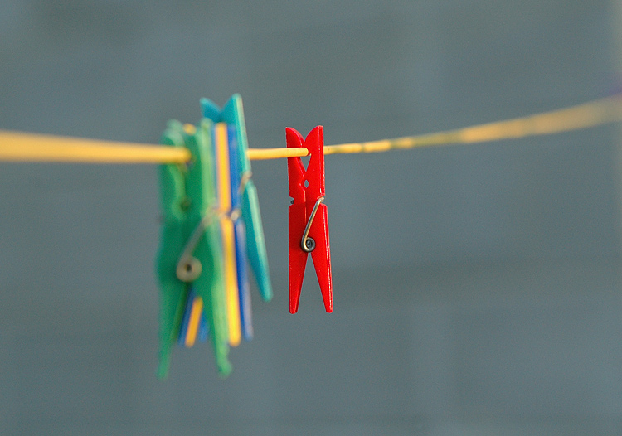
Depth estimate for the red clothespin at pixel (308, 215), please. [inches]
16.4 in
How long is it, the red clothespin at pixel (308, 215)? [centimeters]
6.3 cm
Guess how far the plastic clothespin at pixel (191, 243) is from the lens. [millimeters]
373 mm
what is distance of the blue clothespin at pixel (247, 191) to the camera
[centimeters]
40.1 cm
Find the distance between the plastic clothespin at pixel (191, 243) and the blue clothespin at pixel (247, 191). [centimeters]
3.7 cm
